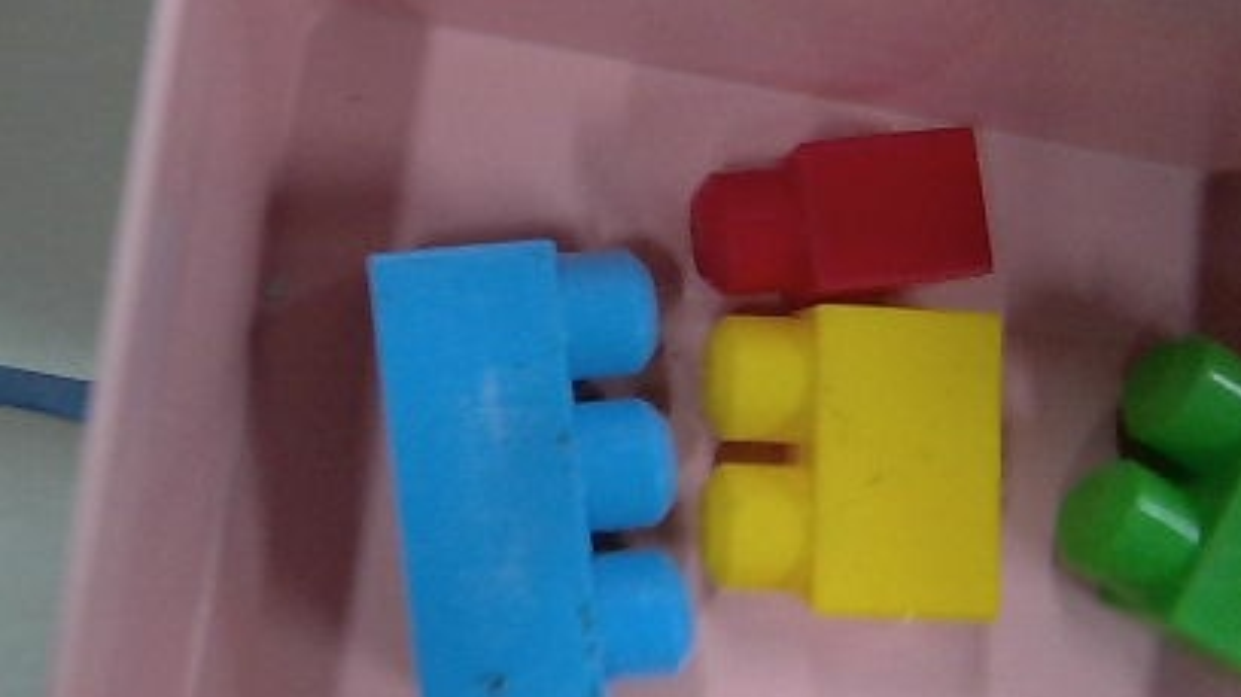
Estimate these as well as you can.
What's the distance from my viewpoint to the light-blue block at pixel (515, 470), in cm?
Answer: 28.4
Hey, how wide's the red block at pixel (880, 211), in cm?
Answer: 3.3
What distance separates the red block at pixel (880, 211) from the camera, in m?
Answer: 0.296
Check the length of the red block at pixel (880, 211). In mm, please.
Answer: 60
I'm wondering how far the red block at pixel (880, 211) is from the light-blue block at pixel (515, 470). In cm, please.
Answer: 9.4
